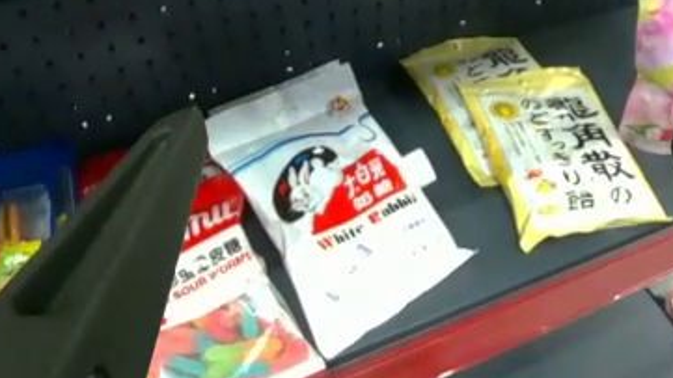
Distance of the point at column 588, row 330 from the lens?
About 0.859 meters

Depth of the point at column 373, row 13 from the viewer?
About 0.597 meters

Distance of the point at column 310, row 38 from the lens?
About 0.591 meters

Give the depth of the point at column 588, row 88 relative to the camera.
About 0.579 meters

